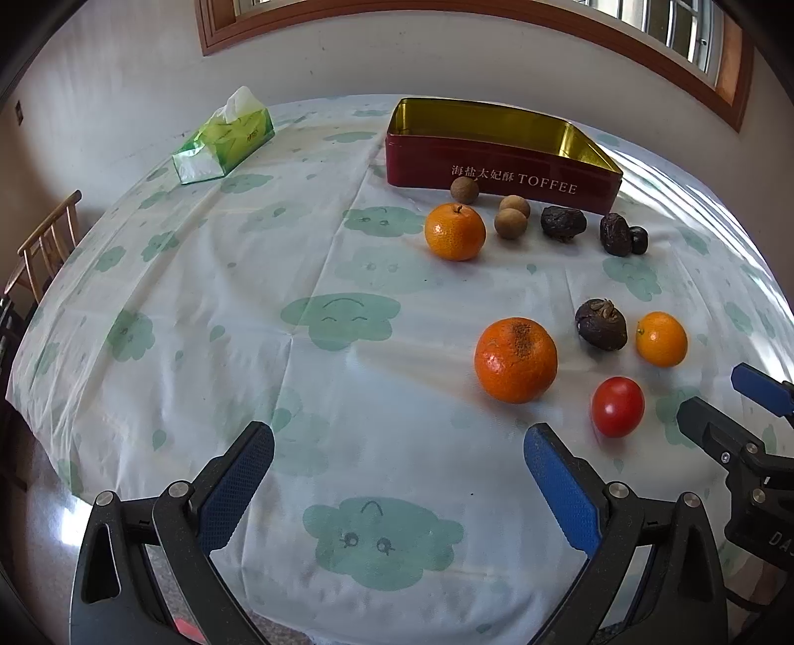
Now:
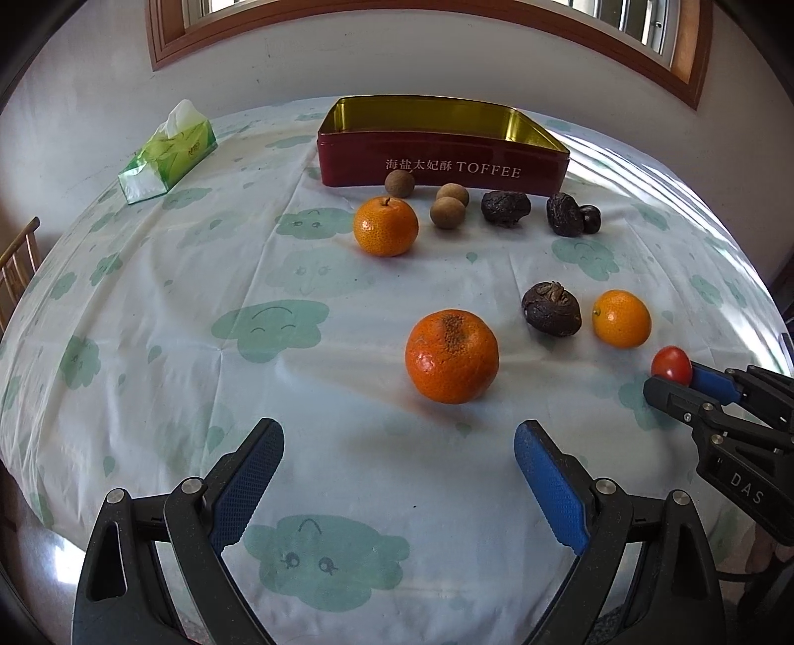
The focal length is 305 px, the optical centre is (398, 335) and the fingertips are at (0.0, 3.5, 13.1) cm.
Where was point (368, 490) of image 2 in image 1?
[430, 477]
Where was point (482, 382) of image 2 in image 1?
[542, 386]
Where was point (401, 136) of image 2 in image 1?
[464, 143]
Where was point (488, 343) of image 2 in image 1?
[550, 351]
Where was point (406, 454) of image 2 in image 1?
[468, 446]
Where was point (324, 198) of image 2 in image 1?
[390, 197]
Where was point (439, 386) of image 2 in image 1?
[506, 386]
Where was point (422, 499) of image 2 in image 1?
[478, 488]
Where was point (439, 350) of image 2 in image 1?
[509, 353]
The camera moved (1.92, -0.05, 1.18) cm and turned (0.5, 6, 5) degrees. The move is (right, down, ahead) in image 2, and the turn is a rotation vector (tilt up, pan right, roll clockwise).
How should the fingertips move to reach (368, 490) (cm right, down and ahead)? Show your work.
Match in image 1: (430, 477)
Lens distortion: too large to triangulate
Estimated depth ≈ 11.5 cm
Right of the camera ≈ -1.2 cm
Down from the camera ≈ 6.5 cm
Offset = (right, down, depth) - fingertips = (-1.2, 6.5, 11.5) - (0.0, 3.5, 13.1) = (-1.2, 3.0, -1.6) cm
Would the fingertips close on that exact spot? no
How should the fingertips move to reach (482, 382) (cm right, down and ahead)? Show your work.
Match in image 1: (542, 386)
Lens distortion: too large to triangulate
Estimated depth ≈ 12.0 cm
Right of the camera = (x - centre x) · depth / focal length = (482 - 398) · 12.0 / 305 = 3.3 cm
Down from the camera = (y - centre y) · depth / focal length = (382 - 335) · 12.0 / 305 = 1.8 cm
Offset = (right, down, depth) - fingertips = (3.3, 1.8, 12.0) - (0.0, 3.5, 13.1) = (3.3, -1.7, -1.1) cm
Would the fingertips close on that exact spot? maybe
